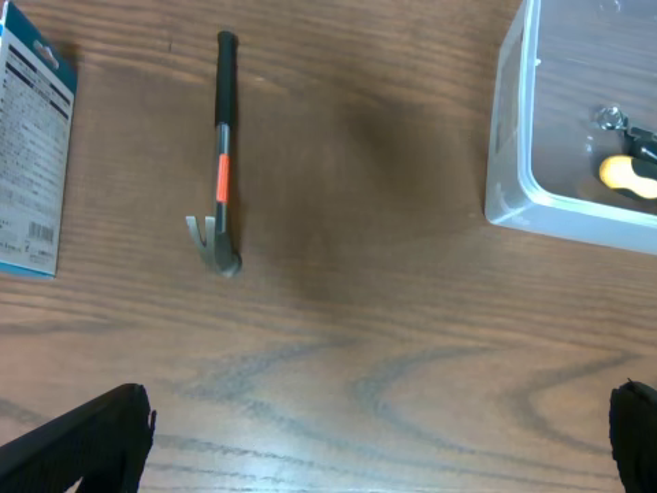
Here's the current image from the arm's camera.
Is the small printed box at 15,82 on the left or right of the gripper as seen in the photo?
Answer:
For the small printed box at 15,82, it's left.
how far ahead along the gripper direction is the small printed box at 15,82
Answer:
About 19.7 centimetres, forward only.
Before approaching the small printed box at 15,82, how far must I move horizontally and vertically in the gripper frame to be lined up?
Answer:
The gripper should go 21.8 centimetres left and 4.6 centimetres up.
